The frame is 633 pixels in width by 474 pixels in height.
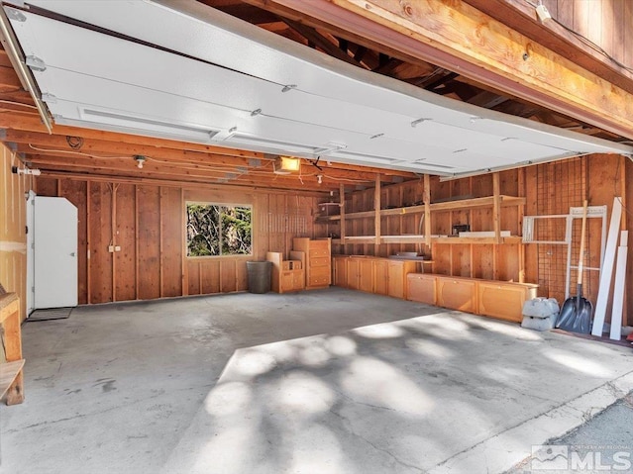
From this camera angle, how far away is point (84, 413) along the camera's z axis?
243cm

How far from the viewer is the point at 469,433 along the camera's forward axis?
6.97 ft

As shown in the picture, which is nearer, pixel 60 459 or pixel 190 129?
pixel 60 459

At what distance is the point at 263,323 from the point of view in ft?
16.5

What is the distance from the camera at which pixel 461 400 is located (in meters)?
2.56

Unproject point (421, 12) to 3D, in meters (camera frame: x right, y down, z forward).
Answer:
(0.44, -0.94, 1.42)

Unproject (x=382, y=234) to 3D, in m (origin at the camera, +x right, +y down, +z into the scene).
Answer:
(1.61, -0.07, 8.22)

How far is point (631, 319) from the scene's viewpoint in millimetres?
4284

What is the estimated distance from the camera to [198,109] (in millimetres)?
2507

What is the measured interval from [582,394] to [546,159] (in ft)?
9.04

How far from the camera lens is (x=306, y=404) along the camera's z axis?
2520 mm

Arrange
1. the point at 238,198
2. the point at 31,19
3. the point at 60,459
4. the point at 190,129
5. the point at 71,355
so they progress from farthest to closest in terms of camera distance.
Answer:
the point at 238,198 → the point at 71,355 → the point at 190,129 → the point at 60,459 → the point at 31,19

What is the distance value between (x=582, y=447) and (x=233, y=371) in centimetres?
262

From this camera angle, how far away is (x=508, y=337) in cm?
415

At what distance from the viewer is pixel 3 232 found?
3878 mm

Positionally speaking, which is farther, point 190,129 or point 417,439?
point 190,129

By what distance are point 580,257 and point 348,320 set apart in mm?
3242

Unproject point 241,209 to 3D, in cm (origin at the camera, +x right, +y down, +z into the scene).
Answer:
(-193, -71, 869)

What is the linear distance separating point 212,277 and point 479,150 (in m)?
6.14

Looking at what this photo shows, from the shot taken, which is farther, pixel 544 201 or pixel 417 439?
pixel 544 201

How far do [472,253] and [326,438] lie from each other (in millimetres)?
4887

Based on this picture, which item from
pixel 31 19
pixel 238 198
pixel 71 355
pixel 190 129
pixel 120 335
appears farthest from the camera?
pixel 238 198

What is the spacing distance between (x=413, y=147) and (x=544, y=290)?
3.28 m
